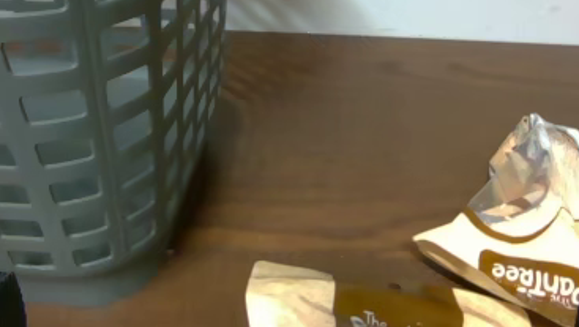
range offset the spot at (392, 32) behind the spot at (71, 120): 16 inches
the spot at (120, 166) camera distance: 9 inches
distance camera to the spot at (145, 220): 10 inches
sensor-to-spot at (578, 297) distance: 11 inches
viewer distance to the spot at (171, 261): 13 inches
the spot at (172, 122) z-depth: 10 inches
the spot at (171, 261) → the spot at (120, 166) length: 4 inches
